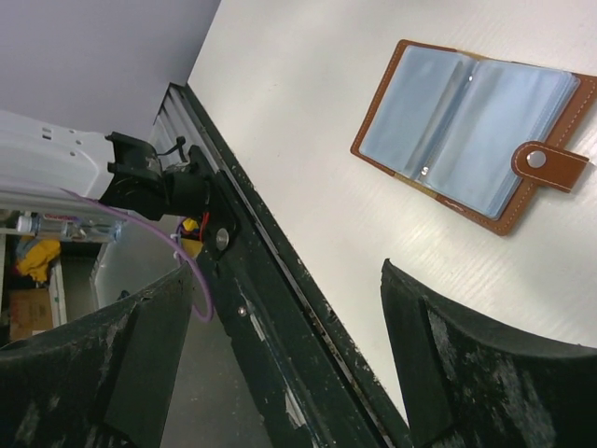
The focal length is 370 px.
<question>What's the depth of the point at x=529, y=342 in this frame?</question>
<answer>around 7.3 centimetres</answer>
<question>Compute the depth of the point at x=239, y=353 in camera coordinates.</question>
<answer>around 43.6 centimetres</answer>
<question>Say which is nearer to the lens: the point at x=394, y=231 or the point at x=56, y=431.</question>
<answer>the point at x=56, y=431</answer>
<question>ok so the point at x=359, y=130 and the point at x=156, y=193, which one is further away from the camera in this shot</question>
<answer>the point at x=156, y=193</answer>
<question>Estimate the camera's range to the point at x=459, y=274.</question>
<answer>around 25.7 centimetres</answer>
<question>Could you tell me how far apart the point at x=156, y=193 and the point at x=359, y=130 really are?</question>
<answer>around 26.7 centimetres</answer>
